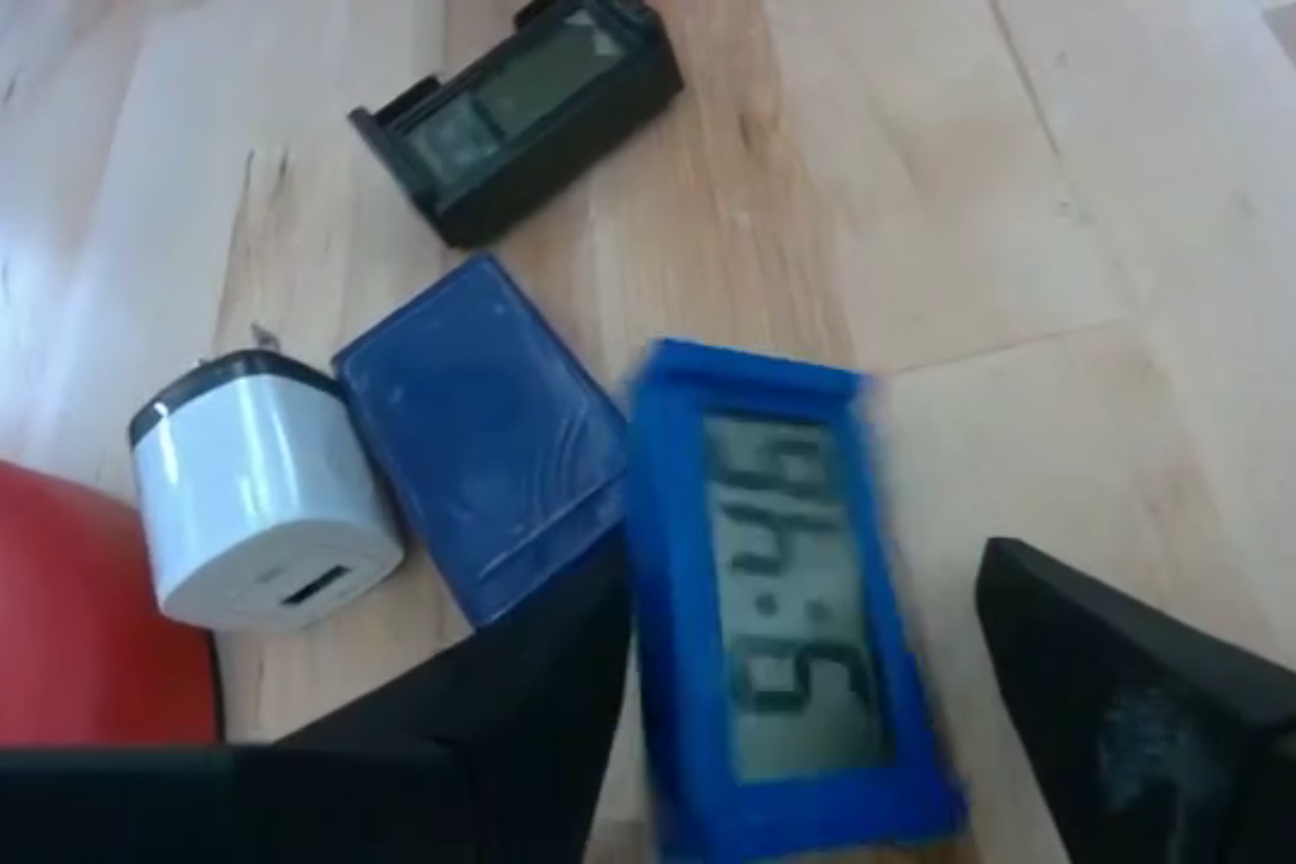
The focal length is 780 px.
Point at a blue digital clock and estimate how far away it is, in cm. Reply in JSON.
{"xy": [778, 601], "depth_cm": 9.6}
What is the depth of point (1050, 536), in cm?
11.3
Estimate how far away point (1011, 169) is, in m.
0.139
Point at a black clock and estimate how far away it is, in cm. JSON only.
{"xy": [514, 109], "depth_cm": 15.4}
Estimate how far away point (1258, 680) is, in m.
0.067
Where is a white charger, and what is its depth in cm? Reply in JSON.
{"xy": [262, 493], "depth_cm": 11.0}
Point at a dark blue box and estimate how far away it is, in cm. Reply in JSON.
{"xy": [490, 433], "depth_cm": 12.1}
